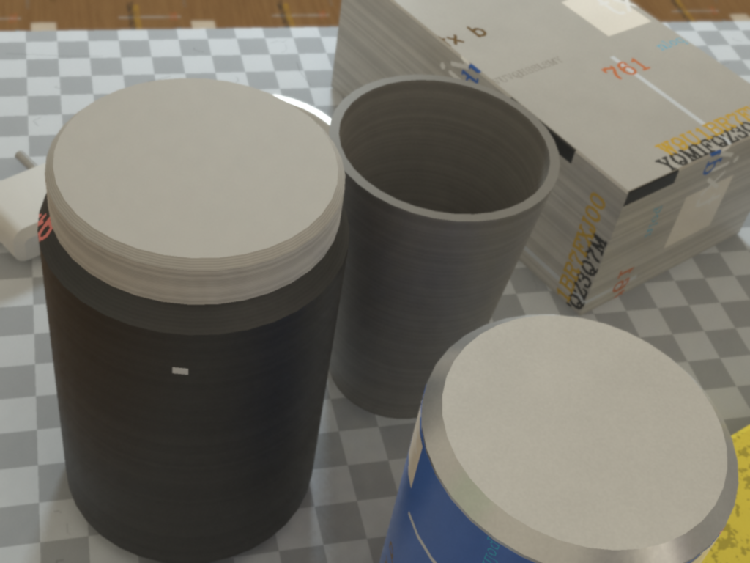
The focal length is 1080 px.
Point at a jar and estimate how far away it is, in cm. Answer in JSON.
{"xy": [191, 311], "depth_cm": 24.9}
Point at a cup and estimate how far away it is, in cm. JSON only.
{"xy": [422, 253], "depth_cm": 31.0}
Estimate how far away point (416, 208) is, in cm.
30.0
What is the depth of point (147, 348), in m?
0.254
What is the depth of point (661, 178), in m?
0.390
